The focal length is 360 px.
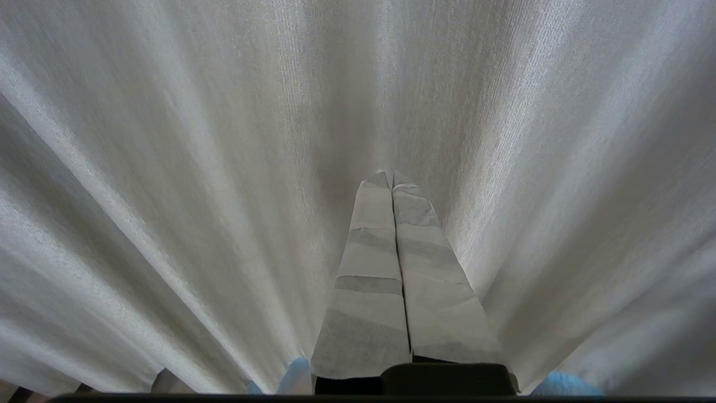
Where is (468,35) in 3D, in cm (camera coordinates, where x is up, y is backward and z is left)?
(12.1, -25.6, -7.8)

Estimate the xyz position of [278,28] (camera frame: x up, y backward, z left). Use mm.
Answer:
(126, -257, 57)

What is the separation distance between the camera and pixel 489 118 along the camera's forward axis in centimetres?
29.4

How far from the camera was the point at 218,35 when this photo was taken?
257mm

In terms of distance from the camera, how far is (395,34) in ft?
0.841

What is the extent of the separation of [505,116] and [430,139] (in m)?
0.062

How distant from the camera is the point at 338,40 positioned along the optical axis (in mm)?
257

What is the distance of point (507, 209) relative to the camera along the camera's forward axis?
357mm

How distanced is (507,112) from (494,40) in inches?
2.24

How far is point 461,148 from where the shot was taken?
12.58 inches

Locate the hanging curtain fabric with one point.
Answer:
[168,168]

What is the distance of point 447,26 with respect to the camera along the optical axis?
253 millimetres

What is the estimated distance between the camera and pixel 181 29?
0.842ft
